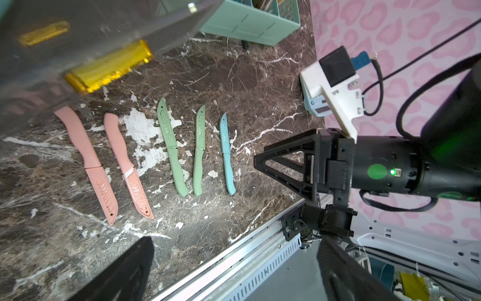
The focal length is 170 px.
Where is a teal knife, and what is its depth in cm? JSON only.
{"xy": [224, 130], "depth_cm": 37.4}
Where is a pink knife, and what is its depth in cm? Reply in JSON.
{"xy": [111, 119], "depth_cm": 25.4}
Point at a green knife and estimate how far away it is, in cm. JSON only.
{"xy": [162, 115], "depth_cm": 29.9}
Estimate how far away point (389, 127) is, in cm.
59.6
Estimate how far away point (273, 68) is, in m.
0.486
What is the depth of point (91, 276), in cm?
24.1
